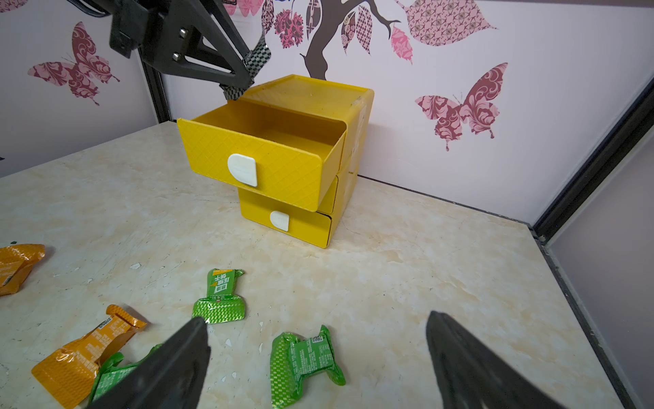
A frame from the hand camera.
From this vantage point, how far off is the green packet at (298,358)?
[a] 166mm
[b] 270mm
b
Compute the lateral displacement of the orange packet at (66,372) from the center of the fingertips.
[a] 270mm right
[b] 270mm left
b
Sideways adjustment for the green packet at (298,358)?
[a] 26mm left
[b] 26mm right
a
would 130mm of forward travel leave the gripper short of the orange packet at (66,372)
[a] Yes
[b] No
b
